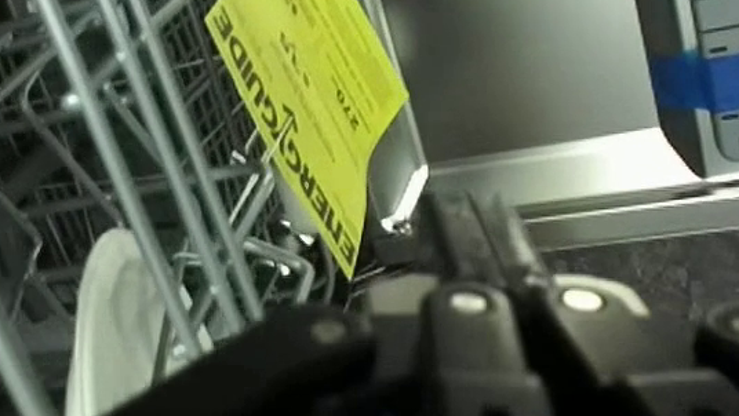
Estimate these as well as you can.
1. What is the depth value of the surface at <514, 64>? Roughly is fine. Don't use digits.
Seventy-three centimetres
2. What is the depth value of the surface at <616, 316>? Roughly is fine. Don't use digits.
Thirteen centimetres
3. What is the depth value of the surface at <295, 369>? Roughly is fine. Don't use digits.
Eleven centimetres
4. What is the depth value of the surface at <546, 210>? Roughly is fine. Don't use digits.
Seventy-five centimetres
5. What is the depth value of the surface at <491, 351>? Roughly is fine. Don't use digits.
Twelve centimetres
6. What is the depth value of the surface at <375, 358>? Roughly is fine. Don't use digits.
Thirteen centimetres
7. What's the distance to the surface at <599, 120> from the camera position? Roughly is fine. Don't use digits.
Seventy-four centimetres
8. need distance the surface at <491, 351> to the surface at <546, 210>
Roughly is fine. Don't use digits.
Sixty-four centimetres
